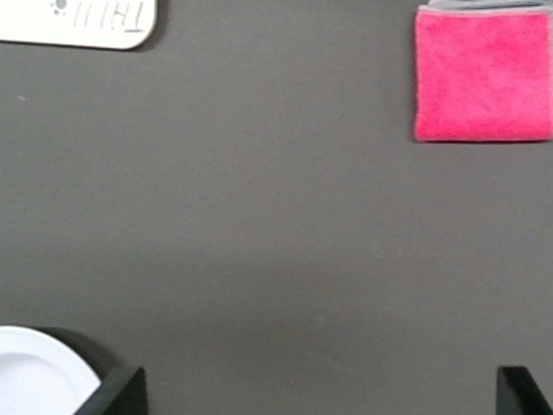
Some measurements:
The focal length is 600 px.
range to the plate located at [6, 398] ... 0.695 meters
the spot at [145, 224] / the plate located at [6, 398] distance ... 0.260 meters
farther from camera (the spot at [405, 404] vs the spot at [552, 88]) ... the spot at [405, 404]
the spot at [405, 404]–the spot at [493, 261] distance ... 0.164 meters
